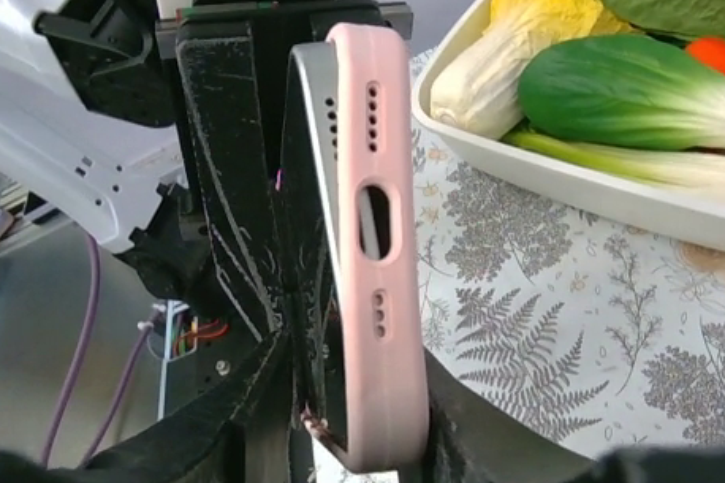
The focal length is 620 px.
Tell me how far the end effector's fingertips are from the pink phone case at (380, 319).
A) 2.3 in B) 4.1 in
A)
